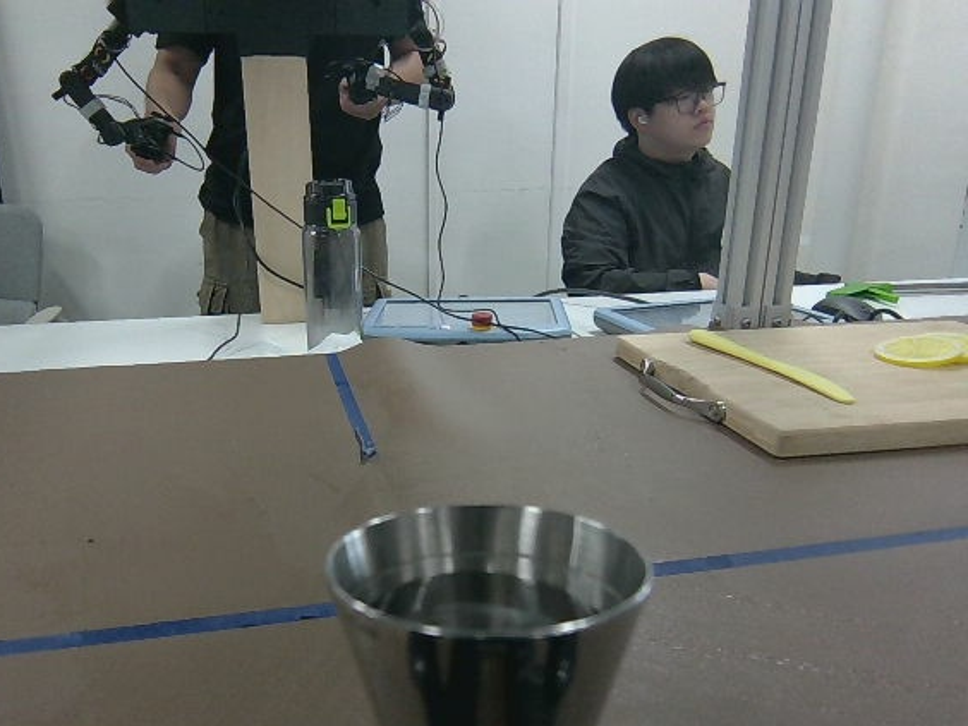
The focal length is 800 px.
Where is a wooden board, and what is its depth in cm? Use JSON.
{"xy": [908, 407], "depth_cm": 49.6}
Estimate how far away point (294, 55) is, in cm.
117.2
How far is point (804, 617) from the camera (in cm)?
31.5
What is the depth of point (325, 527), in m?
0.390
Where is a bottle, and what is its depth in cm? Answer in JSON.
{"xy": [333, 249], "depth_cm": 91.0}
